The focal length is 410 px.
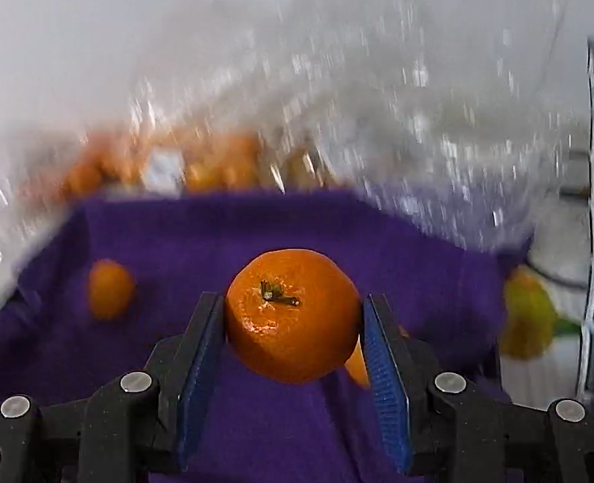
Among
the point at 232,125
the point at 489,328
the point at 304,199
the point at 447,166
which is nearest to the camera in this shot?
the point at 489,328

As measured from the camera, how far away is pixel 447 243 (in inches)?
8.86

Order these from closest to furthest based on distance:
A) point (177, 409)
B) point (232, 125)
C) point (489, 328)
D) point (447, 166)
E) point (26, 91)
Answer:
1. point (177, 409)
2. point (489, 328)
3. point (447, 166)
4. point (232, 125)
5. point (26, 91)

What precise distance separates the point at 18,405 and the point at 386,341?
8.2 centimetres

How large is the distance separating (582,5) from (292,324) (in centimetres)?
43.0

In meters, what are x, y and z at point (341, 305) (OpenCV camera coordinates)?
(0.012, 0.018, 0.112)

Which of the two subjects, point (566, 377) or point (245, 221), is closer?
point (566, 377)

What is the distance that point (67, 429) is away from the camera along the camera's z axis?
0.219ft

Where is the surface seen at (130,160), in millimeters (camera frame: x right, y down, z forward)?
(-178, -84, 409)

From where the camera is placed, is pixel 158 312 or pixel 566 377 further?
pixel 158 312

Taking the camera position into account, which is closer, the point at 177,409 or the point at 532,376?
the point at 177,409

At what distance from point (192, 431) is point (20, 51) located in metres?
0.603

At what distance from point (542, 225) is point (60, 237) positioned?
1.239 feet

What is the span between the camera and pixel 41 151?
15.47 inches

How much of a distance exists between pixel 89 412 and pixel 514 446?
8.1cm

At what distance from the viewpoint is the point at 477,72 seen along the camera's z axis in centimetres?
22.3

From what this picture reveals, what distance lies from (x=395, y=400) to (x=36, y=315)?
0.280 metres

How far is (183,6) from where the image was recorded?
380 millimetres

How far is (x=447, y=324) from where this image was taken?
0.202 meters

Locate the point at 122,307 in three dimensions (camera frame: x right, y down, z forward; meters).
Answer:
(-0.119, 0.047, 0.262)

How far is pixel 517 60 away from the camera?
0.629ft

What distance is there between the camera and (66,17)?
40.2 cm

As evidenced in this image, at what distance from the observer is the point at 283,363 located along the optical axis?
106mm
